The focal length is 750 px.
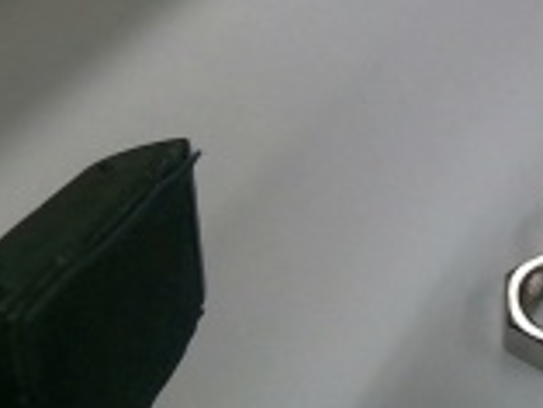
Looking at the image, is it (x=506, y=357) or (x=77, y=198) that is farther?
(x=506, y=357)

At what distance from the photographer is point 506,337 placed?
149mm

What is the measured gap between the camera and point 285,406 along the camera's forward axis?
0.512ft

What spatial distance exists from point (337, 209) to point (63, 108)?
0.268 feet

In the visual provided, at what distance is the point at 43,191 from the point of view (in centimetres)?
19.9

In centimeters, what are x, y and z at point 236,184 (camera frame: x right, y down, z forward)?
(-0.7, -0.5, 18.9)

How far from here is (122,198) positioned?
8.4cm

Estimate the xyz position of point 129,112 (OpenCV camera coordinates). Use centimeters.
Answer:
(-3.6, -2.5, 20.9)

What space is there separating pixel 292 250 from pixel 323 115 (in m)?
0.041

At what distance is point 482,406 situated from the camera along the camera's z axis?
14.7 cm

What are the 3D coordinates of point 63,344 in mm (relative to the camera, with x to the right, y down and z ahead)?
(-17, 12, 73)

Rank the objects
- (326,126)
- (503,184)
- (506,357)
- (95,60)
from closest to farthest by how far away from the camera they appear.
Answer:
1. (506,357)
2. (503,184)
3. (326,126)
4. (95,60)

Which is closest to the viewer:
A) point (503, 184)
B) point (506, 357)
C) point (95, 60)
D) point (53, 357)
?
point (53, 357)

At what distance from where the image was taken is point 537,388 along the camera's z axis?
0.481 feet

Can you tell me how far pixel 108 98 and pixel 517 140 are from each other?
10.9cm

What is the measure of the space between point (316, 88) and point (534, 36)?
0.208 feet

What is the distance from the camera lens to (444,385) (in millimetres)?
151

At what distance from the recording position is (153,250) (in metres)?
0.086

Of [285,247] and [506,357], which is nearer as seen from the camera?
[506,357]

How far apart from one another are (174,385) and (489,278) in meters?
0.069

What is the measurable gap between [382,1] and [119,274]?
16.0 cm

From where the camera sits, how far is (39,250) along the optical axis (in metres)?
0.076

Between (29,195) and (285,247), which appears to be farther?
(29,195)
